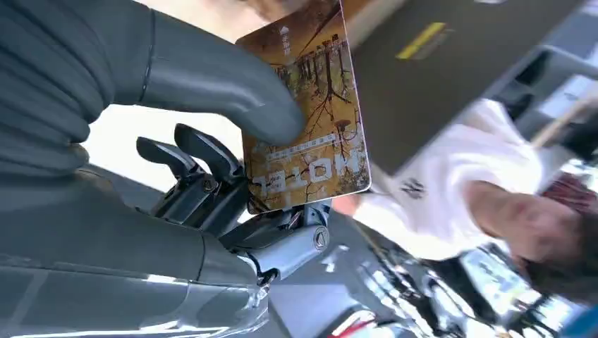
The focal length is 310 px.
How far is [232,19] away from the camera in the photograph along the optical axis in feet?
1.23

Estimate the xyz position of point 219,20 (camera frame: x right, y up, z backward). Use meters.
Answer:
(-0.096, 0.182, -0.366)

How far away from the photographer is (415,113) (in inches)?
14.88

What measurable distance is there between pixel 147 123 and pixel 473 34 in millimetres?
442

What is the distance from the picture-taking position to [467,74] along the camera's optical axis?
36.4 cm

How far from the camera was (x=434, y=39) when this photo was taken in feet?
1.40

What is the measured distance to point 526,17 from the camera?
14.16 inches

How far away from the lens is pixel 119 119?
0.37 metres

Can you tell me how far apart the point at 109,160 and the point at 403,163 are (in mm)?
376

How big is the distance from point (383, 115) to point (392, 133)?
0.04 metres

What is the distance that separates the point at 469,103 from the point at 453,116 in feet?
0.07

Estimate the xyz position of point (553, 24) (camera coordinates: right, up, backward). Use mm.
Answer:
(280, 162, -333)

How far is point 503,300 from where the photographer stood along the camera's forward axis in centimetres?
172.7

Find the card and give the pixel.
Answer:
(309,113)

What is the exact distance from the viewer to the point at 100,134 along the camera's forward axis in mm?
371
